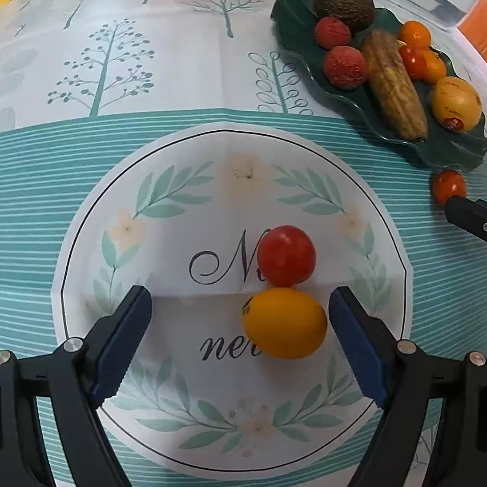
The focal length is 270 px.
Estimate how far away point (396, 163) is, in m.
0.172
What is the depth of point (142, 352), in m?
0.113
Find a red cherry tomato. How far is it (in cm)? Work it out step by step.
Pixel: (286, 251)
Opposite edges: (257, 256), (315, 256)
Size in the image = 315 − 257 = 58 px
Real size ≈ 2.6 cm
Depth = focal length × real size / size in the image = 270 × 2.6 / 58 = 12.1 cm
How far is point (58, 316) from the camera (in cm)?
11.1
